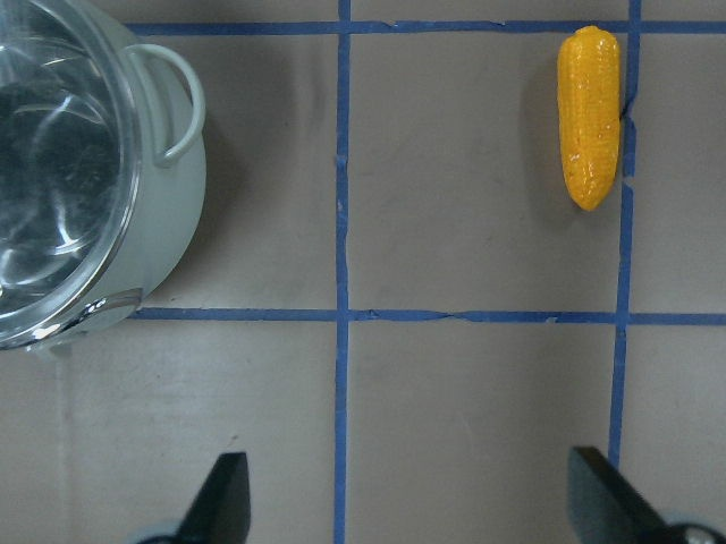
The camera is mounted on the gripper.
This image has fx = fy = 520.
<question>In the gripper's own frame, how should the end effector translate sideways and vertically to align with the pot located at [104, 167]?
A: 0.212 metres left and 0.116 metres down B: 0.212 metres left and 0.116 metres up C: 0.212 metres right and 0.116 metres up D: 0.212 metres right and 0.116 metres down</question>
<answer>B: 0.212 metres left and 0.116 metres up</answer>
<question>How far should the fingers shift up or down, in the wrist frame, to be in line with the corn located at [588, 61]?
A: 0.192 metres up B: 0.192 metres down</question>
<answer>A: 0.192 metres up</answer>
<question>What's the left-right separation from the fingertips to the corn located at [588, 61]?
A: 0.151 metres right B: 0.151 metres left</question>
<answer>A: 0.151 metres right</answer>
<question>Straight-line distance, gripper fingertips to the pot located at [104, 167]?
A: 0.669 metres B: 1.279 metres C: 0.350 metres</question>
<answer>C: 0.350 metres</answer>
